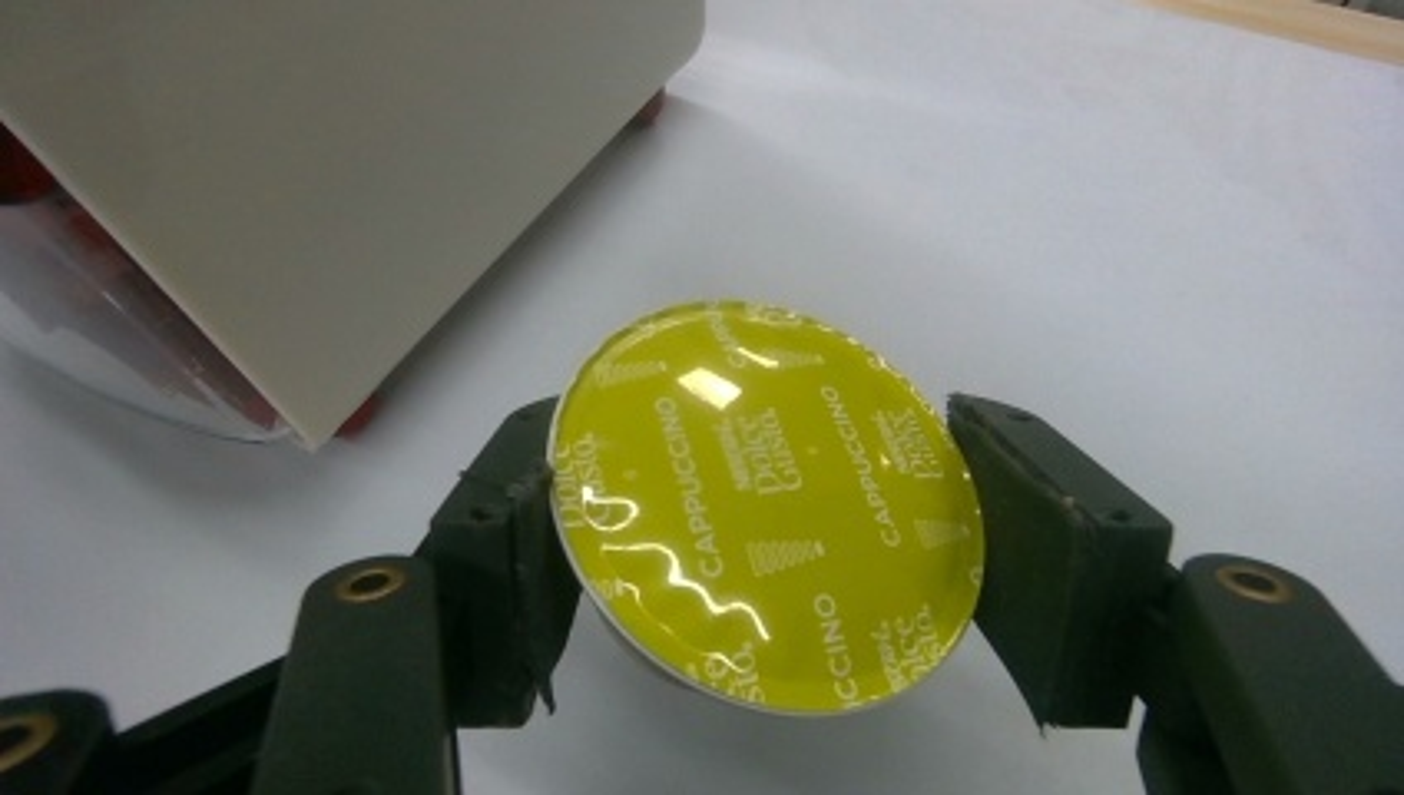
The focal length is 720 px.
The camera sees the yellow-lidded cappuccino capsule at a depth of 8.7cm.
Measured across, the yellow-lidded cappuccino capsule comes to 5.6cm.
